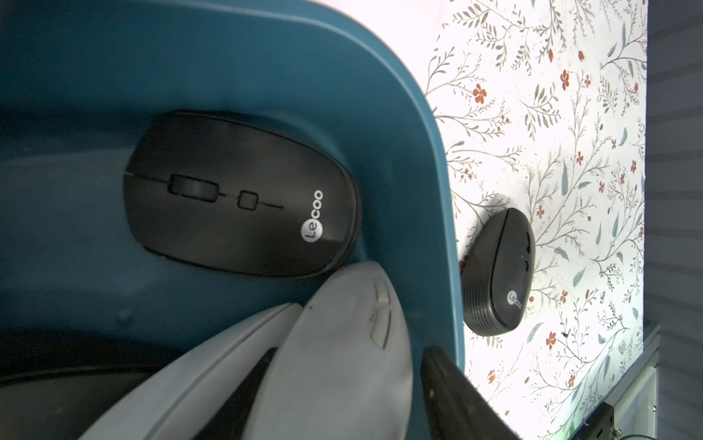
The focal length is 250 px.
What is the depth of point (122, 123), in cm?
9.0
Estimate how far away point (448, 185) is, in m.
0.086
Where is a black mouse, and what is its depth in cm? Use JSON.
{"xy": [240, 200], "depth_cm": 9.1}
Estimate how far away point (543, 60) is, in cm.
22.0
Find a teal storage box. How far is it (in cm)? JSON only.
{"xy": [194, 43], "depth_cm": 6.4}
